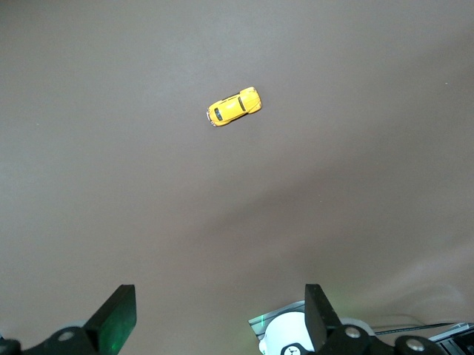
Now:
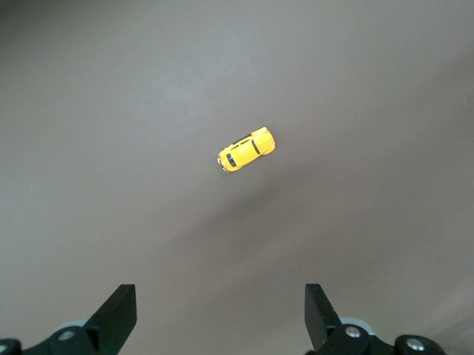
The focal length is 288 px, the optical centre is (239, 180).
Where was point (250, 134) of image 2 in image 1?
[239, 93]
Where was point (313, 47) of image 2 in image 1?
[305, 14]
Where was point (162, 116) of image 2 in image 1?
[159, 68]
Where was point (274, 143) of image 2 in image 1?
[260, 102]
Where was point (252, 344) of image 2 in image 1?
[225, 287]
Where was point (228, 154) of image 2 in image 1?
[216, 109]
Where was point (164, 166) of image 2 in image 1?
[158, 114]
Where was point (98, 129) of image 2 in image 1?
[101, 74]
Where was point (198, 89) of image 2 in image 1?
[194, 45]
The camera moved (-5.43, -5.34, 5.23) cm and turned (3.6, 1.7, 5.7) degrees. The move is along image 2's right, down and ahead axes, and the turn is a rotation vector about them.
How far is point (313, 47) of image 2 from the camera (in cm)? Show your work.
Same point in image 1: (305, 14)
Lens distortion: small
Without the rotation = (305, 14) rotated by (-3.6, -1.7, -5.7) degrees = (279, 33)
Shift in x = 279 − 313 = -34 px
Pixels from centre = 279 − 239 = 40 px
Depth = (focal length × move right − pixels from centre × move ahead) ÷ shift = (288 × (-5.43) − 40 × 5.23) ÷ (-34) = (-1563.84 − 209.2) ÷ (-34) = -1773.04 ÷ (-34) = 52.1 cm
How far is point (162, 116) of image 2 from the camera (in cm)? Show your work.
Same point in image 1: (159, 68)
Lens distortion: small
Without the rotation = (159, 68) rotated by (-3.6, -1.7, -5.7) degrees = (142, 96)
Shift in x = 142 − 162 = -20 px
Pixels from centre = 142 − 239 = -97 px
Depth = (focal length × move right − pixels from centre × move ahead) ÷ shift = (288 × (-5.43) − (-97) × 5.23) ÷ (-20) = (-1563.84 − (-507.31)) ÷ (-20) = -1056.53 ÷ (-20) = 52.8 cm
